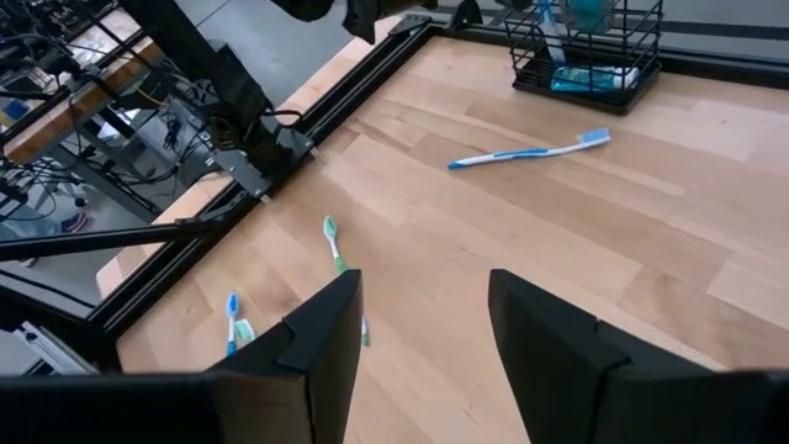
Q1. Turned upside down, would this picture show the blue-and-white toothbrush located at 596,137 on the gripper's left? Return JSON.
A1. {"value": "yes"}

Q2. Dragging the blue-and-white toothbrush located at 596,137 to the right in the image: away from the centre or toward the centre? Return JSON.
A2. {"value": "away from the centre"}

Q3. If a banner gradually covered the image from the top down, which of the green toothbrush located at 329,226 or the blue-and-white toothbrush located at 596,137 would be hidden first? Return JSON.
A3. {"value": "the blue-and-white toothbrush"}

